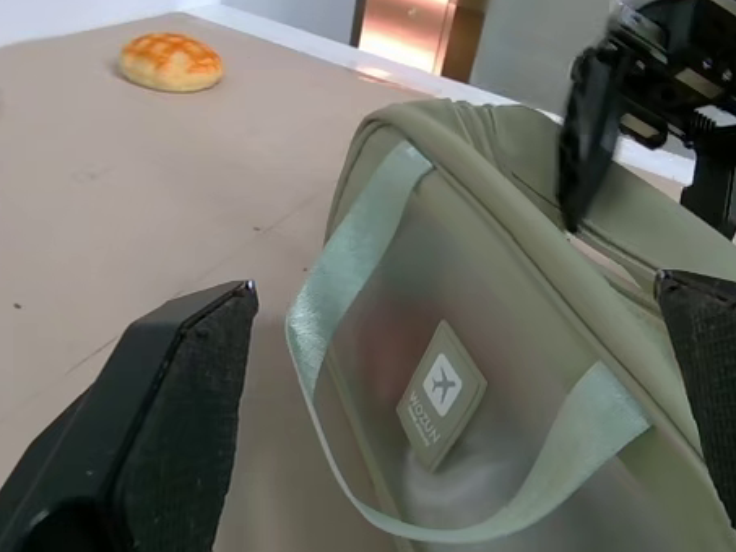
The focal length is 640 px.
Operator: How far is the small label at 437,393 from where the picture was taken, in mm? Leave out the unit.
Robot: 235
Operator: Tell me which of the point at 458,198 and the point at 194,255 sits nearer to the lens.
Robot: point at 458,198
Operator: What's the depth to the point at 366,208, in mm? Leave out the unit.
Robot: 257
